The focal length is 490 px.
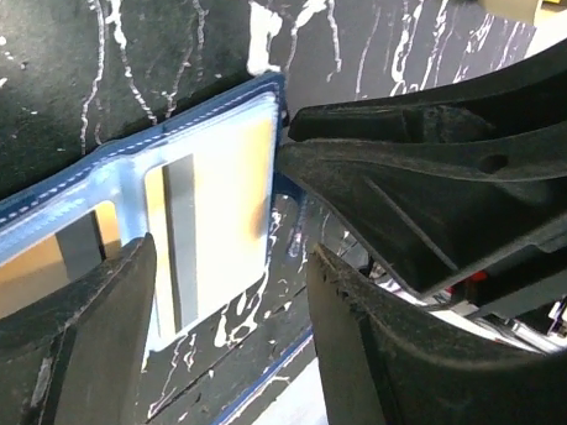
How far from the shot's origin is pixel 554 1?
0.379 meters

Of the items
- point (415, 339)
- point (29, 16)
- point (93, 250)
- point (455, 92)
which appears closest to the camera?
point (415, 339)

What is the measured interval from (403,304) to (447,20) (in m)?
0.277

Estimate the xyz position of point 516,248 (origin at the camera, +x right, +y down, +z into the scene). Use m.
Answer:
(0.076, 0.012, 0.166)

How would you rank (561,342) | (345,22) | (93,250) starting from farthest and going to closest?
(561,342)
(345,22)
(93,250)

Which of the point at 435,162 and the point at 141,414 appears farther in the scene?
the point at 141,414

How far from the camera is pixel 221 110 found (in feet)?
0.514

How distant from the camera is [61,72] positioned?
0.111m

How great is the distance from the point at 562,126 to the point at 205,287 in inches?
5.31

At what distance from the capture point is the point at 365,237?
198 mm

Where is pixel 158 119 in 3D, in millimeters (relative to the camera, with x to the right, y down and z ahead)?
(-39, -29, 147)

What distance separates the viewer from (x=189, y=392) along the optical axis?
268mm

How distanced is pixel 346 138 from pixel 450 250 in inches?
2.31

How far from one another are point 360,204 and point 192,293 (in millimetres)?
75

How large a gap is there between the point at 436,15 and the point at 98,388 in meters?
0.290

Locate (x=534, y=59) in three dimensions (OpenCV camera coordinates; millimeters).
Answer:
(87, -53, 175)

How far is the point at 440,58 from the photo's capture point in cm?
34.4

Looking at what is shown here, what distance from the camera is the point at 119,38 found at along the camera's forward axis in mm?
121

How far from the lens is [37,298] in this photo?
125mm

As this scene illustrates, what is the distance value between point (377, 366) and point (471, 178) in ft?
0.322

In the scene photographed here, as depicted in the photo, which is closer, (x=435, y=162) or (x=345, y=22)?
(x=435, y=162)

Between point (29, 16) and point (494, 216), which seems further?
point (494, 216)

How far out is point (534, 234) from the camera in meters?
0.159
